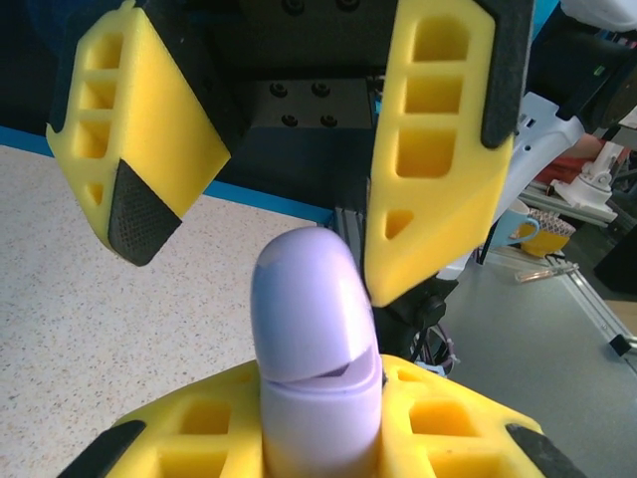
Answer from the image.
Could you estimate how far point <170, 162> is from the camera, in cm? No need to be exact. about 11cm
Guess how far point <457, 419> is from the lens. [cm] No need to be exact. about 7cm
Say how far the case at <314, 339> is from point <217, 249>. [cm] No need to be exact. about 53cm
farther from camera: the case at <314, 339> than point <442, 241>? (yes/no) no
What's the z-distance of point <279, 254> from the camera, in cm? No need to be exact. about 7cm
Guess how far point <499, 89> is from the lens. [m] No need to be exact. about 0.07m
